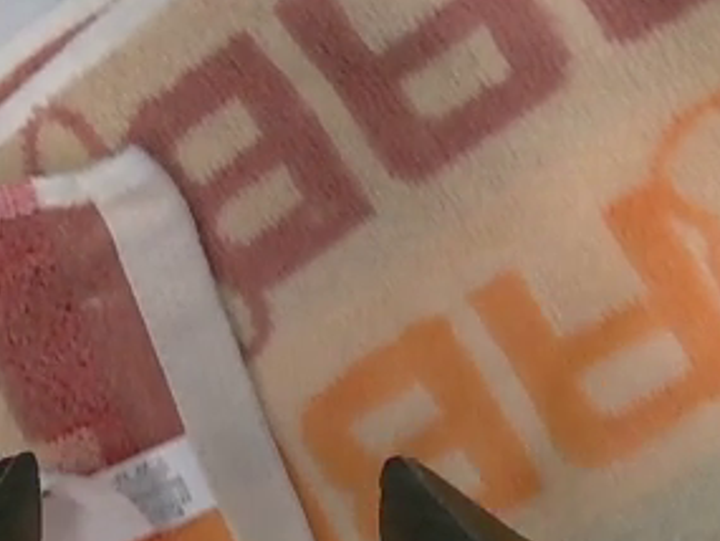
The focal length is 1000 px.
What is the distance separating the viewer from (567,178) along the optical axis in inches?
7.53

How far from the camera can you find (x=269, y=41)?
0.192 meters

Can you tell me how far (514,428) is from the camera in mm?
193

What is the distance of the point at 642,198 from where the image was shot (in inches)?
7.47

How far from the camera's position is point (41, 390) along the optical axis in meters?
0.181

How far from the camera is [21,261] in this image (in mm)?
174

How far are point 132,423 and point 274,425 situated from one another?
29 mm

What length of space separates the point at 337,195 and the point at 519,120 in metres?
0.036

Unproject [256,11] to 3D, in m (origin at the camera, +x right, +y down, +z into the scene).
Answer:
(-0.020, -0.048, 0.191)

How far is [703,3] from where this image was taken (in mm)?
186

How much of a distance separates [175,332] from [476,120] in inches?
2.67

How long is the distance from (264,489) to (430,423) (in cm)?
3.5

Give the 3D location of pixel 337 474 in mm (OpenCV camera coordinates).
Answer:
(-5, 40, 196)

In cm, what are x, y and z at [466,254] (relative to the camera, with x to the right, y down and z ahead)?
(1.9, -0.3, 19.3)

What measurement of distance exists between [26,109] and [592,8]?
107 millimetres

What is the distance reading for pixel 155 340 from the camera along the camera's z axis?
0.606 feet

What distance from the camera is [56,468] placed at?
18.4cm
